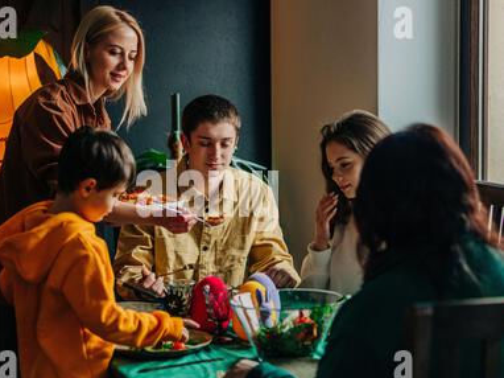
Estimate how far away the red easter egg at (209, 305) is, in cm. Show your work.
Opposite edges: (210, 275), (210, 334)
True size ≈ 13.0 cm
Size in pixels = 334 − 275 = 59 px
Focal length ≈ 920 px
Depth = focal length × true size ÷ size in pixels = 920 × 13.0 ÷ 59 = 202.7 cm
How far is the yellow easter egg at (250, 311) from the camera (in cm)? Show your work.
Opposite edges: (250, 280), (241, 339)
True size ≈ 12.7 cm
Size in pixels = √((250 − 241)² + (339 − 280)²) = 60 px
Depth = focal length × true size ÷ size in pixels = 920 × 12.7 ÷ 60 = 194.7 cm
